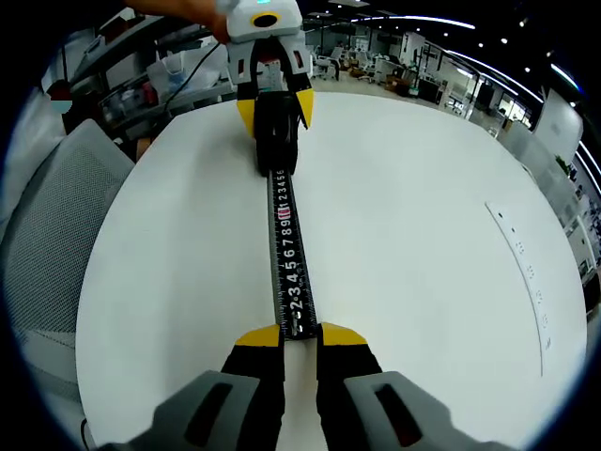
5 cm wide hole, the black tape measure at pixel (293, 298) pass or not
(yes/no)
Yes.

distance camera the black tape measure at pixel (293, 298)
Roughly 12.2 cm.

